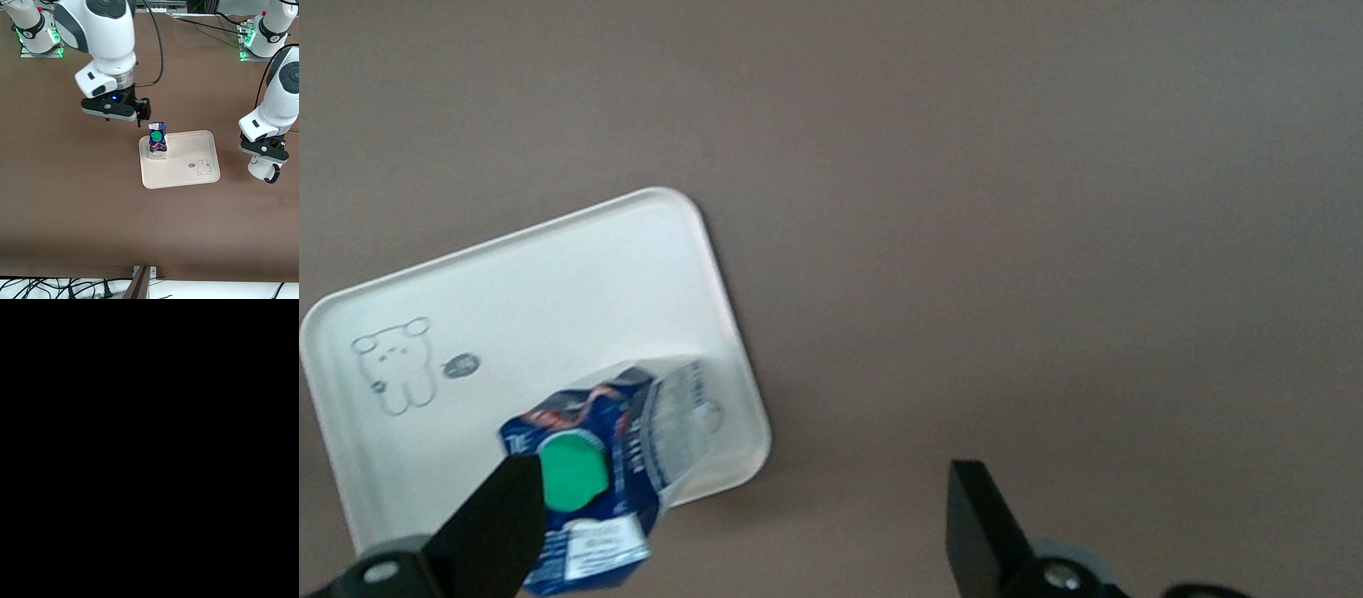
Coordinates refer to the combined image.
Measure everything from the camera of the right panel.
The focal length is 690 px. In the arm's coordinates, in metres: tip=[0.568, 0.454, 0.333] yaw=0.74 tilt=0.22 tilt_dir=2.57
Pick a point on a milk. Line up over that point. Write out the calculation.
Milk: pixel (599, 485)
Where the gripper would land: (805, 354)
Offset right in the picture ≈ -0.091 m
Offset up in the picture ≈ -0.045 m
Picture right, in the arm's axes = (cos(yaw), sin(yaw)) = (cos(0.74), sin(0.74)) = (0.738, 0.674)
Picture up, in the arm's axes = (-sin(yaw), cos(yaw)) = (-0.674, 0.738)
Move = offset right × picture right + offset up × picture up = -0.091 × (0.738, 0.674) + (-0.045) × (-0.674, 0.738) = (-0.037, -0.095) m
New position = tip + move = (0.568, 0.454) + (-0.037, -0.095) = (0.531, 0.359) m
Length of the move = √((-0.037)² + (-0.095)²) = 0.102 m
Lined up before the move (within 0.02 m)? 0.102 ≥ 0.02, so no
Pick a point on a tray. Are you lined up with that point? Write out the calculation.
Tray: pixel (527, 314)
Where the gripper would land: (805, 354)
Offset right in the picture ≈ -0.207 m
Offset up in the picture ≈ 0.031 m
Picture right, in the arm's axes = (cos(yaw), sin(yaw)) = (cos(0.74), sin(0.74)) = (0.738, 0.674)
Picture up, in the arm's axes = (-sin(yaw), cos(yaw)) = (-0.674, 0.738)
Move = offset right × picture right + offset up × picture up = -0.207 × (0.738, 0.674) + 0.031 × (-0.674, 0.738) = (-0.174, -0.117) m
New position = tip + move = (0.568, 0.454) + (-0.174, -0.117) = (0.394, 0.337) m
Length of the move = √((-0.174)² + (-0.117)²) = 0.210 m
Lined up (within 0.02 m)? 0.210 ≥ 0.02, so no
